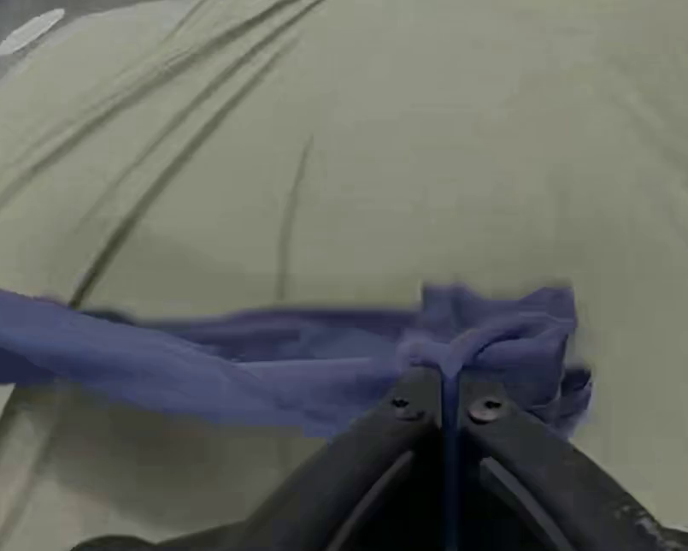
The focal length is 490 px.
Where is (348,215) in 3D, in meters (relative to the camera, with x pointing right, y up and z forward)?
(0.004, 0.061, 0.501)

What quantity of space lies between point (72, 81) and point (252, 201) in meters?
0.660

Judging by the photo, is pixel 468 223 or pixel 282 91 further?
pixel 282 91

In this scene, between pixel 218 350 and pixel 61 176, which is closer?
pixel 218 350

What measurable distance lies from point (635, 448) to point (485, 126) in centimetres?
39.0

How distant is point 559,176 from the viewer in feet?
1.517

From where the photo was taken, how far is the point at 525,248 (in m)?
0.424

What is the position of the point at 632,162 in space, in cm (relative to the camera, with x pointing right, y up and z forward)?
(30.8, 11.2, 44.5)

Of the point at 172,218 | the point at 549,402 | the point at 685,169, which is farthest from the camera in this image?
the point at 172,218

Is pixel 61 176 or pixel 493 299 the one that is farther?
pixel 61 176

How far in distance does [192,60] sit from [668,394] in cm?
85.2

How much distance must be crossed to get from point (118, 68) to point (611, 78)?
0.894m

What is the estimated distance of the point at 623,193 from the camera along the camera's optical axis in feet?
1.402

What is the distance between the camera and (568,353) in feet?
1.173

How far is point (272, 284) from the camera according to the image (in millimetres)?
471

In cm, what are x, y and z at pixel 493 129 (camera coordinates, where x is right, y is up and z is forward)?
(17.1, 16.7, 52.4)

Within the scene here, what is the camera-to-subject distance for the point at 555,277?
39.8cm

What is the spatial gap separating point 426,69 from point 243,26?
424mm

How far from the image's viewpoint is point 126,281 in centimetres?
51.8

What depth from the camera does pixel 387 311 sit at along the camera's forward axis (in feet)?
1.380

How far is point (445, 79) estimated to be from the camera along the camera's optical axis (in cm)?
60.4

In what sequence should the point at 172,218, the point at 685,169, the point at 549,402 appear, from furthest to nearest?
1. the point at 172,218
2. the point at 685,169
3. the point at 549,402

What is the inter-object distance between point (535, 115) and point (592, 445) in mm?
389
